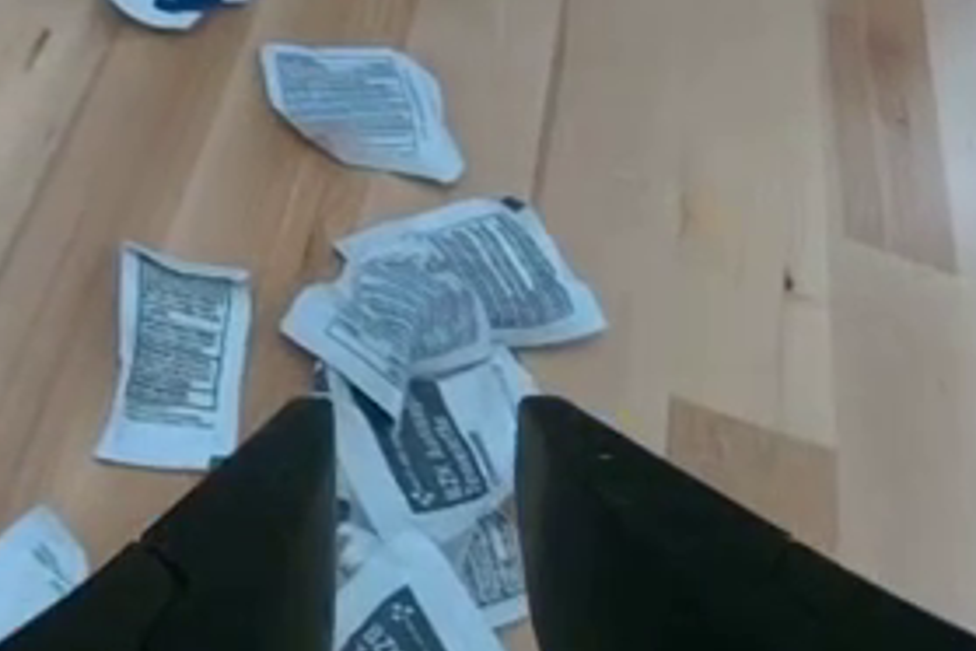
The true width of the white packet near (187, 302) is 2.8 cm.
